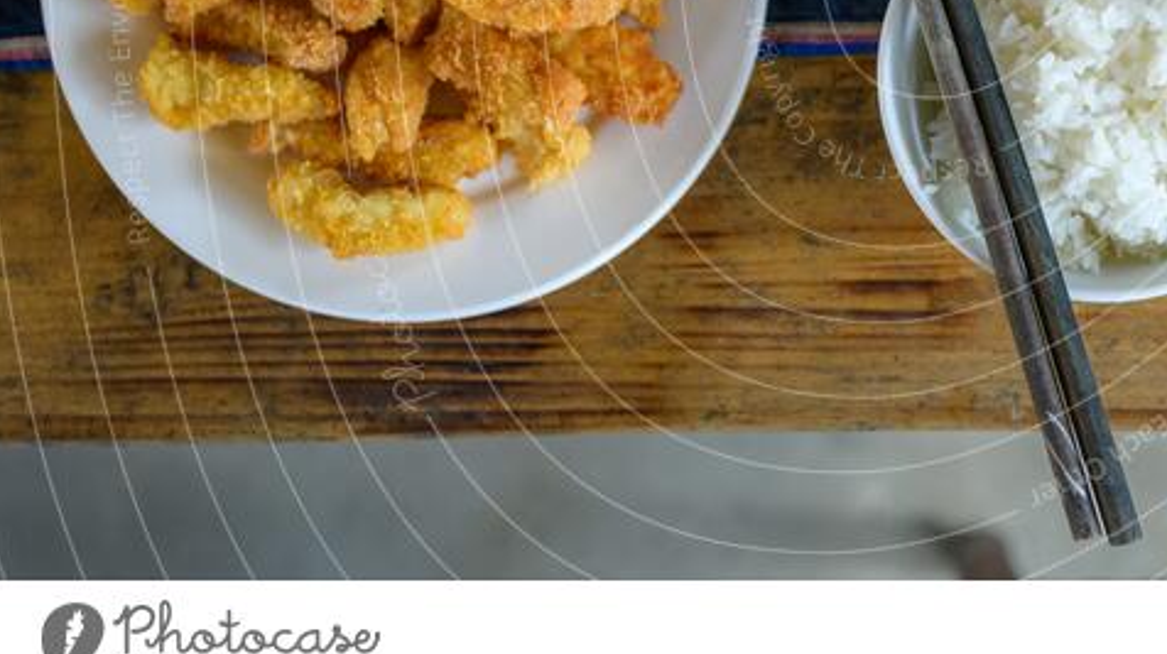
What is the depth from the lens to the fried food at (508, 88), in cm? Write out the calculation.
Edges: (446, 11), (579, 166)
Actual size across the view ≈ 5.4 cm
Size in pixels = sqrt((579 - 446)^2 + (166 - 11)^2) = 204 px
Focal length ≈ 2650 px
Depth = focal length * actual size / size in pixels = 2650 * 5.4 / 204 = 70.1 cm
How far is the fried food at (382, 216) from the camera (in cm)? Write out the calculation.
Edges: (266, 195), (465, 232)
Actual size across the view ≈ 5.2 cm
Size in pixels = sqrt((465 - 266)^2 + (232 - 195)^2) = 202 px
Depth = focal length * actual size / size in pixels = 2650 * 5.2 / 202 = 68.2 cm
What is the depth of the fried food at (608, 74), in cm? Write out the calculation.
Edges: (589, 29), (657, 123)
Actual size across the view ≈ 3.1 cm
Size in pixels = sqrt((657 - 589)^2 + (123 - 29)^2) = 116 px
Depth = focal length * actual size / size in pixels = 2650 * 3.1 / 116 = 70.8 cm
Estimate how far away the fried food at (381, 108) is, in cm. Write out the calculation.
Edges: (384, 37), (384, 158)
Actual size across the view ≈ 3.2 cm
Size in pixels = 158 - 37 = 121 px
Depth = focal length * actual size / size in pixels = 2650 * 3.2 / 121 = 70.1 cm
